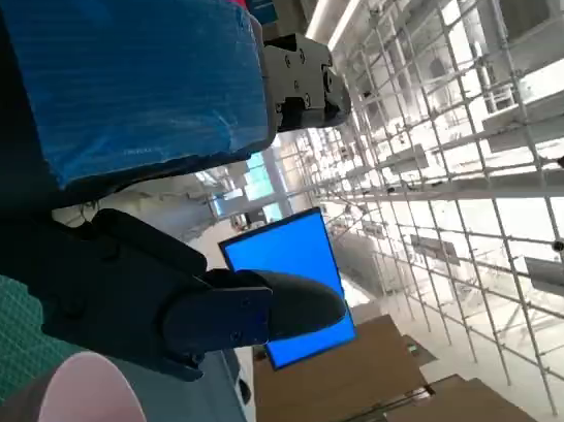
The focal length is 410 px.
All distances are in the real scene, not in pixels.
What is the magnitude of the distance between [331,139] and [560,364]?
3.891m

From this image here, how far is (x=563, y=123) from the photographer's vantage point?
269.7cm

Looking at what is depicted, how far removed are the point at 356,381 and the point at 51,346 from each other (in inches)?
115.32

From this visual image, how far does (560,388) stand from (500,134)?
210.7 cm

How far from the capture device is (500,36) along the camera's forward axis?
298.5 centimetres

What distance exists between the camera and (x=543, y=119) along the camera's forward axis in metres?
2.827

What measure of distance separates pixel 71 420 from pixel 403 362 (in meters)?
3.182

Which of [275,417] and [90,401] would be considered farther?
[275,417]

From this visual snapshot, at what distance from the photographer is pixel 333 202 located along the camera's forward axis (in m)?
6.068

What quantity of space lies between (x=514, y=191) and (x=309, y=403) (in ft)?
7.439

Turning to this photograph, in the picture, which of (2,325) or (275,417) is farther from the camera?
(275,417)

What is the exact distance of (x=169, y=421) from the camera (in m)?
1.056

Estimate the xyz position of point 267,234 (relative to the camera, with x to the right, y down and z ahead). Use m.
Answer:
(-0.049, 0.078, 1.311)

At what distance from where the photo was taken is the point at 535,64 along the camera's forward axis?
2.791 metres

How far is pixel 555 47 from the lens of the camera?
8.608 ft

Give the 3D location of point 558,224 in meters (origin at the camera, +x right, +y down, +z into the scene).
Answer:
(2.019, 0.099, 2.954)

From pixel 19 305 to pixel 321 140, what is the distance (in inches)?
226.63

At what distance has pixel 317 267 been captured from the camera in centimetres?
138.2

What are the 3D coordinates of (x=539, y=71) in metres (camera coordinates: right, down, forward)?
(1.767, -0.955, 2.812)

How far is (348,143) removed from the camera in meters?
6.047
